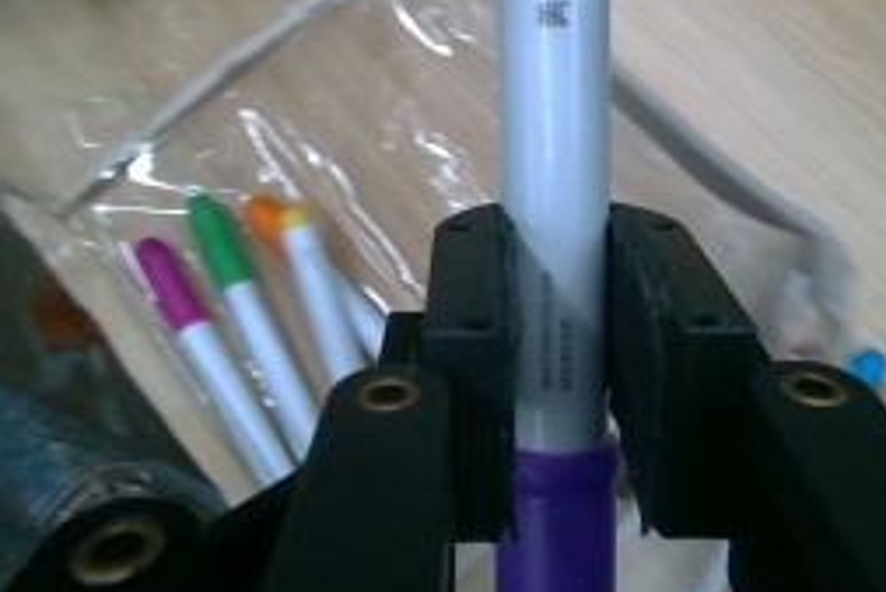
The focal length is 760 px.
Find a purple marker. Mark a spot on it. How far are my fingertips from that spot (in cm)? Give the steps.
Where the fingertips would meet: at (549, 258), depth ≈ 11.2 cm
Purple marker: at (555, 569), depth ≈ 9.6 cm
Forward = object depth - fingertip depth = 9.6 - 11.2 = -1.6 cm
Right of the fingertips ≈ 0.0 cm
Down from the fingertips ≈ 3.8 cm
Total distance = √(forward² + right² + down²) = √((-1.6)² + 0.0² + 3.8²) = 4.1 cm
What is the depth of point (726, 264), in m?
0.343
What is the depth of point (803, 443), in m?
0.064
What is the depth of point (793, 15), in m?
0.375
